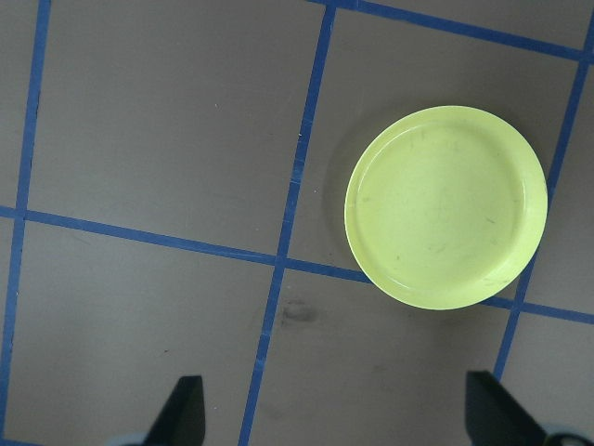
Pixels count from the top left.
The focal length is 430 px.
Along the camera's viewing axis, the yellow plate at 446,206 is 40.2 cm out.
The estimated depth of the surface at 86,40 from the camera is 37.2 cm.
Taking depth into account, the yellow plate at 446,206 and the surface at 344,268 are 11.2 cm apart.
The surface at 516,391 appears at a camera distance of 43.8 cm.
